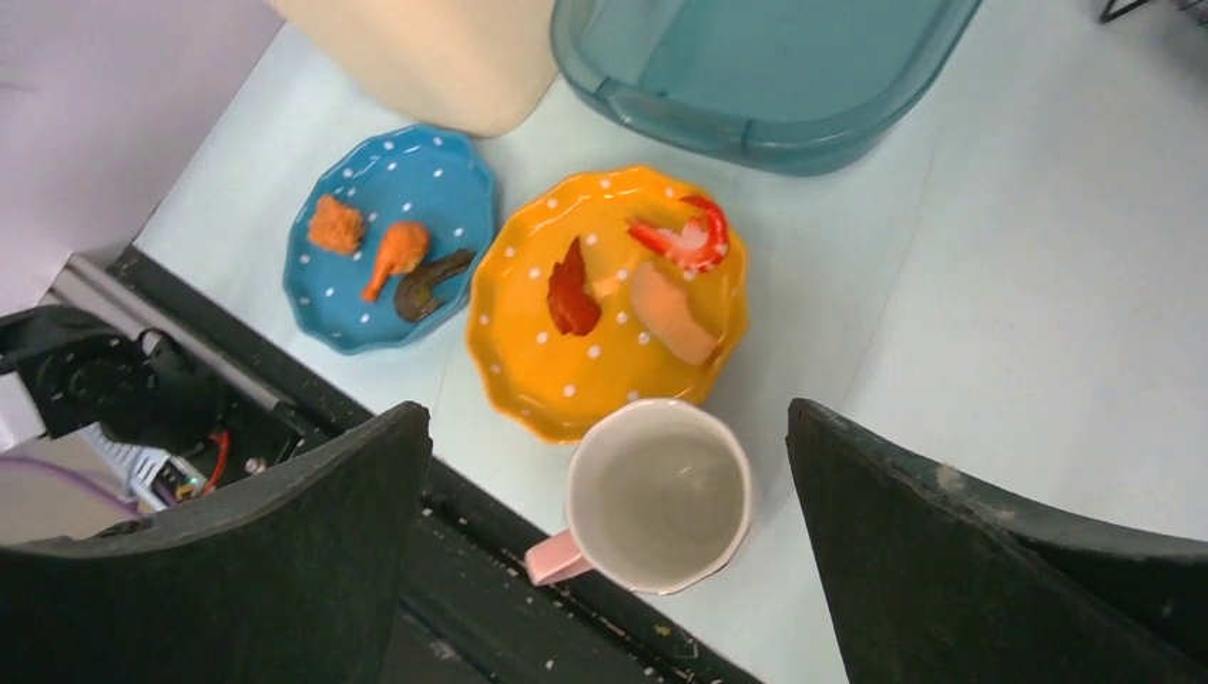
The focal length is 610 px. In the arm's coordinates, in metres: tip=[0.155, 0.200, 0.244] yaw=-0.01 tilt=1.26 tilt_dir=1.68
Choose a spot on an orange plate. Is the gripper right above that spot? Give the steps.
Orange plate: pixel (560, 378)
Where the gripper would land: (746, 505)
Gap right in the image ≈ -0.114 m
Gap up in the image ≈ 0.085 m
Image right, in the arm's axes = (cos(yaw), sin(yaw)) = (cos(-0.01), sin(-0.01)) = (1.000, -0.010)
Image up, in the arm's axes = (-sin(yaw), cos(yaw)) = (0.010, 1.000)
Move = gap right · image right + gap up · image up = -0.114 · (1.000, -0.010) + 0.085 · (0.010, 1.000) = (-0.113, 0.086) m
Target = tip + move = (0.155, 0.200) + (-0.113, 0.086) = (0.042, 0.286) m
Distance to move = √((-0.113)² + 0.086²) = 0.142 m
Lined up (within 0.02 m)? 0.142 ≥ 0.02, so no
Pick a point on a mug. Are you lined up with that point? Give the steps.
Mug: pixel (660, 469)
Where the gripper would land: (746, 505)
Gap right in the image ≈ -0.040 m
Gap up in the image ≈ 0.018 m
Image right, in the arm's axes = (cos(yaw), sin(yaw)) = (cos(-0.01), sin(-0.01)) = (1.000, -0.010)
Image up, in the arm's axes = (-sin(yaw), cos(yaw)) = (0.010, 1.000)
Move = gap right · image right + gap up · image up = -0.040 · (1.000, -0.010) + 0.018 · (0.010, 1.000) = (-0.040, 0.018) m
Target = tip + move = (0.155, 0.200) + (-0.040, 0.018) = (0.115, 0.218) m
Distance to move = √((-0.040)² + 0.018²) = 0.044 m
Lined up (within 0.02 m)? 0.044 ≥ 0.02, so no
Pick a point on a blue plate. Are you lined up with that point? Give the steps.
Blue plate: pixel (413, 177)
Where the gripper would land: (746, 505)
Gap right in the image ≈ -0.249 m
Gap up in the image ≈ 0.271 m
Image right, in the arm's axes = (cos(yaw), sin(yaw)) = (cos(-0.01), sin(-0.01)) = (1.000, -0.010)
Image up, in the arm's axes = (-sin(yaw), cos(yaw)) = (0.010, 1.000)
Move = gap right · image right + gap up · image up = -0.249 · (1.000, -0.010) + 0.271 · (0.010, 1.000) = (-0.246, 0.273) m
Target = tip + move = (0.155, 0.200) + (-0.246, 0.273) = (-0.091, 0.473) m
Distance to move = √((-0.246)² + 0.273²) = 0.367 m
Lined up (within 0.02 m)? 0.367 ≥ 0.02, so no
